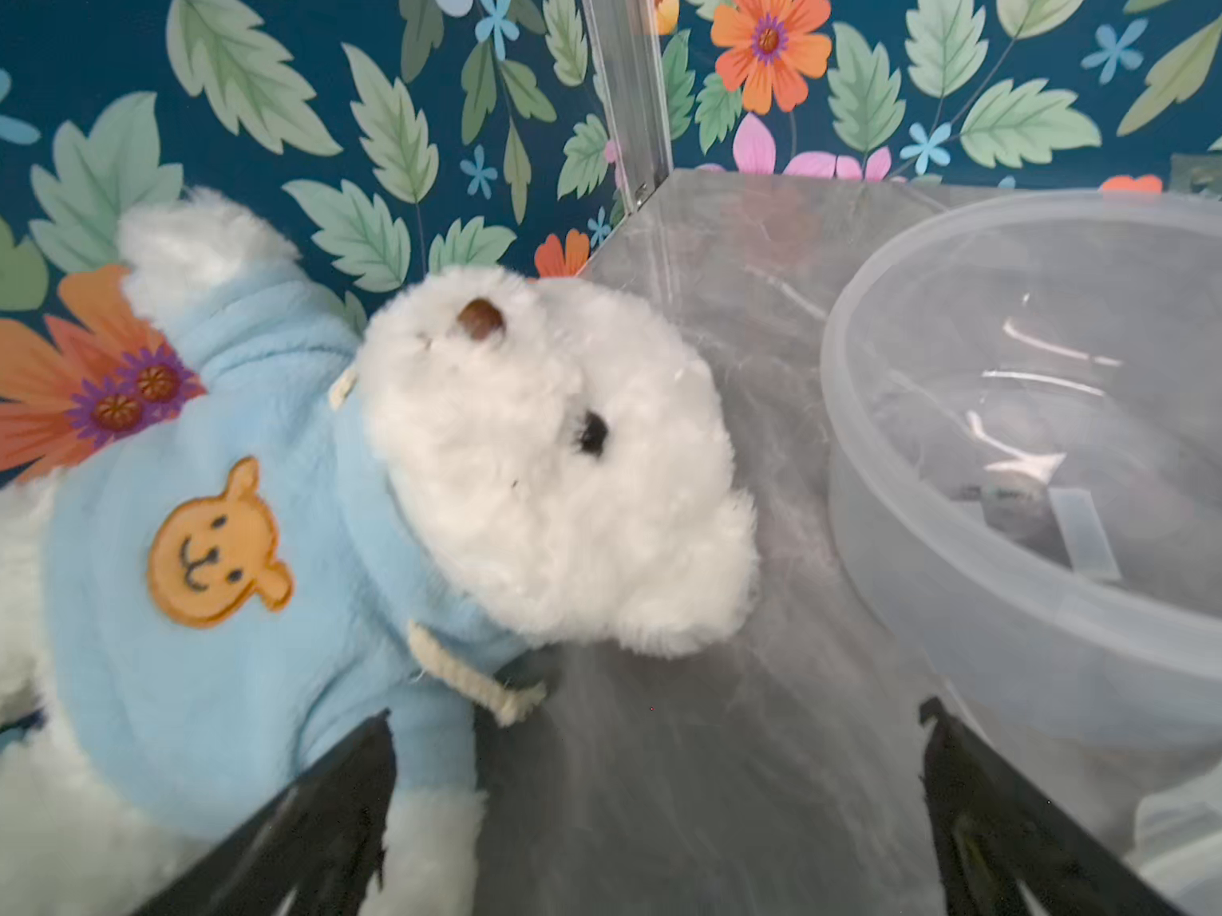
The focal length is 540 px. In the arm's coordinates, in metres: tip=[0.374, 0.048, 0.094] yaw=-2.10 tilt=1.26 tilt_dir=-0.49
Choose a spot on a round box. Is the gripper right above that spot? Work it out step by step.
Round box: pixel (1129, 471)
Spot straight below the gripper: (707, 843)
Gap right in the picture ≈ 0.168 m
Gap up in the picture ≈ 0.103 m
Picture right, in the arm's axes = (cos(yaw), sin(yaw)) = (cos(-2.10), sin(-2.10)) = (-0.505, -0.863)
Picture up, in the arm's axes = (-sin(yaw), cos(yaw)) = (0.863, -0.505)
Move = gap right * picture right + gap up * picture up = 0.168 * (-0.505, -0.863) + 0.103 * (0.863, -0.505) = (0.004, -0.197) m
Target = tip + move = (0.374, 0.048) + (0.004, -0.197) = (0.378, -0.149) m
Distance to move = sqrt(0.004^2 + (-0.197)^2) = 0.197 m
Lined up (within 0.02 m)? 0.197 >= 0.02, so no
